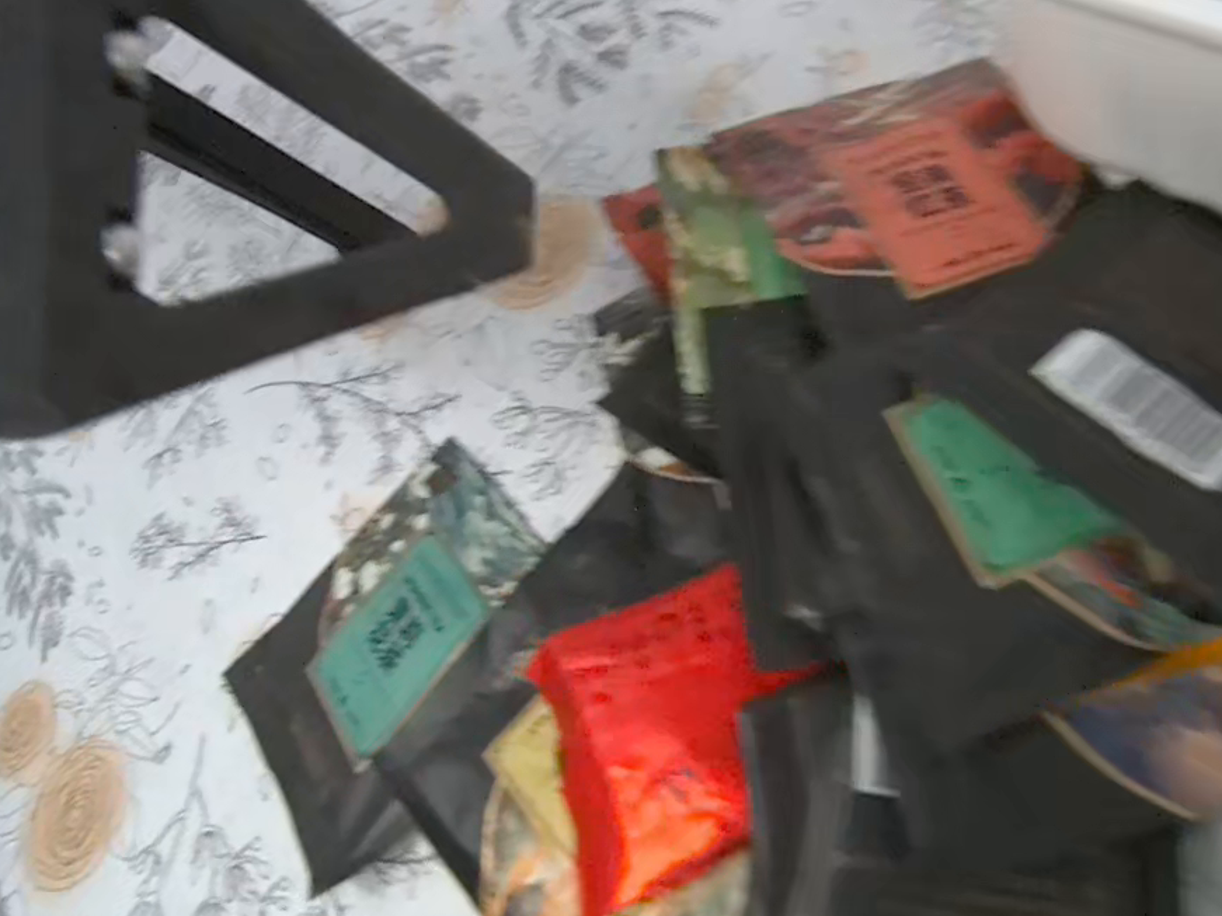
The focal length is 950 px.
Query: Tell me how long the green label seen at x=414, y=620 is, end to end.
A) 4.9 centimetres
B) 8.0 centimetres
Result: A
